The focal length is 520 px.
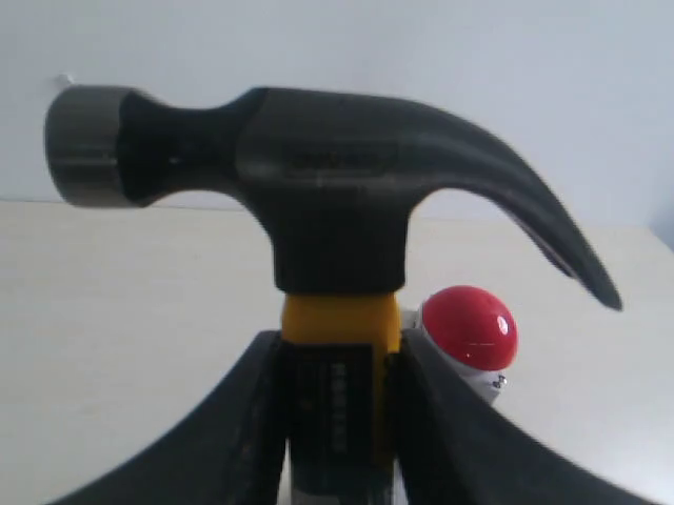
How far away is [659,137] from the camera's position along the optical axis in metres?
0.72

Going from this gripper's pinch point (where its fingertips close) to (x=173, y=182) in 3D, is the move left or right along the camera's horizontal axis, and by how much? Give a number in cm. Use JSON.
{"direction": "left", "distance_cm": 3.0}

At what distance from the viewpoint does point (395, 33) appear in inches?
18.61

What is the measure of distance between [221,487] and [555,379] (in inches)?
21.87

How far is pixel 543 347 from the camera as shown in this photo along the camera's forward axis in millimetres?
577

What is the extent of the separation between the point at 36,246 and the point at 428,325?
0.35 metres

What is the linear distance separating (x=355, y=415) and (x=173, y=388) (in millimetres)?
324

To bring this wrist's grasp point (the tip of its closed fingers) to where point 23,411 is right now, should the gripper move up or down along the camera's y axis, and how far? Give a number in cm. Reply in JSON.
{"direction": "down", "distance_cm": 8.6}

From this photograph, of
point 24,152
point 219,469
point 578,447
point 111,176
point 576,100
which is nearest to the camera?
point 219,469

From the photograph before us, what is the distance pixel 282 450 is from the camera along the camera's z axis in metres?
0.11

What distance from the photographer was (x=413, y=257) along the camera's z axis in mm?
619

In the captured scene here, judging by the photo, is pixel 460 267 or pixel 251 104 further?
pixel 460 267

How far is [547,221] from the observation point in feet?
0.33

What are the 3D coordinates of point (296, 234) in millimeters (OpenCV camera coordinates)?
(-7, 1, 91)

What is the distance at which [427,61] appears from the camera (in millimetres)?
508

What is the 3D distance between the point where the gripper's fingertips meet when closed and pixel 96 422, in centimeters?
29.6

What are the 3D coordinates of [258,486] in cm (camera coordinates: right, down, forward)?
(-1.2, 3.9, 8.0)

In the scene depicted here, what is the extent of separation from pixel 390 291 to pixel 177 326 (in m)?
0.37

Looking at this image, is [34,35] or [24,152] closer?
[34,35]

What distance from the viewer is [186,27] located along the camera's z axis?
0.41 metres

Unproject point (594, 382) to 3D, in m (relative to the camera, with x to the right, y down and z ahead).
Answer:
(0.278, 0.164, 0.561)

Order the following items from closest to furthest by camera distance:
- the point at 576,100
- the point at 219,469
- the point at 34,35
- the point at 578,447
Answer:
the point at 219,469 < the point at 34,35 < the point at 578,447 < the point at 576,100

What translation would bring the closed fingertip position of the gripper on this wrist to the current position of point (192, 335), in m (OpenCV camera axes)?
(-0.119, 0.055, 0.307)

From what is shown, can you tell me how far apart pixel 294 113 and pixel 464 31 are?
0.46 metres

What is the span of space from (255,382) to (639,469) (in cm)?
53.8

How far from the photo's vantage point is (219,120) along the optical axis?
0.290ft
